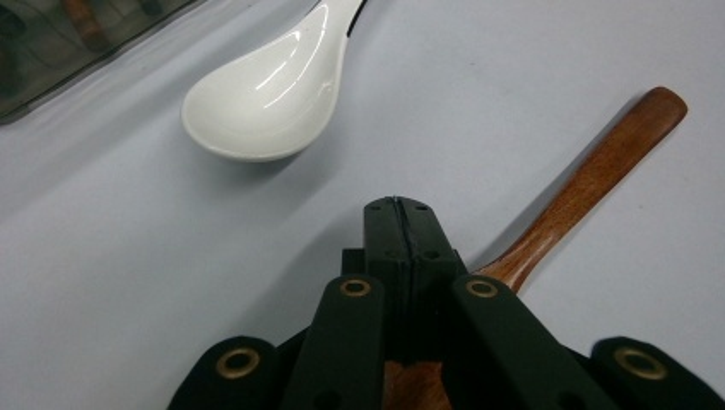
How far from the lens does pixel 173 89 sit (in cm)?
13.7

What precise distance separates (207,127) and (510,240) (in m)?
0.10

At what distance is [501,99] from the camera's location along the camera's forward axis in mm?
144

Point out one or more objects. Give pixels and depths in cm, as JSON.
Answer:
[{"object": "white ceramic spoon", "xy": [264, 103], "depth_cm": 12.3}, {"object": "wooden spoon", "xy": [590, 171], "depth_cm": 13.2}]

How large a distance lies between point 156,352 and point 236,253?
3.5 cm

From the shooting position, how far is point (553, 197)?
0.13 meters

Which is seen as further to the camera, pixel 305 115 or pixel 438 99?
pixel 438 99

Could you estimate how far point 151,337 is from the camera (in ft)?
0.35

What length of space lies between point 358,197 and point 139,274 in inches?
2.83

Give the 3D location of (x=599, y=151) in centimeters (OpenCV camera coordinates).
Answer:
(8.7, -2.0, 13.5)

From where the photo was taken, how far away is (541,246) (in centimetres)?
12.1

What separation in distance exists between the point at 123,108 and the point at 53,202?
3.9 cm

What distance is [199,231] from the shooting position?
118 millimetres

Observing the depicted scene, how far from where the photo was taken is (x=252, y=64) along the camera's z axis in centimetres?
12.8

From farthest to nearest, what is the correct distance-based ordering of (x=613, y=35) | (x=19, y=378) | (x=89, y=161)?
(x=613, y=35), (x=89, y=161), (x=19, y=378)

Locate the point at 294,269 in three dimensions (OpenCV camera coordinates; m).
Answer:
(-0.021, 0.020, 0.116)

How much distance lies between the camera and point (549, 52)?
0.15 m
